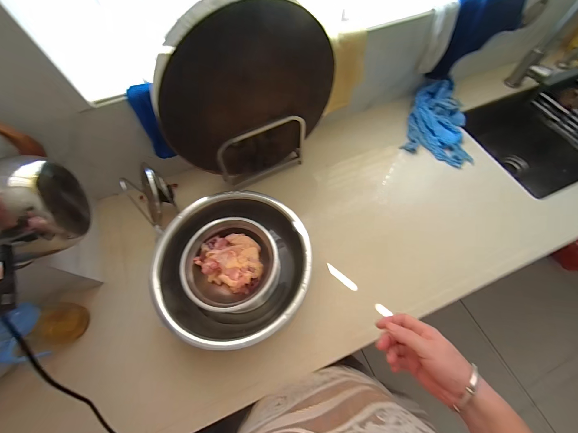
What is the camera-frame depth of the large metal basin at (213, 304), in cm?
53.8
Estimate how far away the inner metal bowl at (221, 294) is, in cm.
55.4
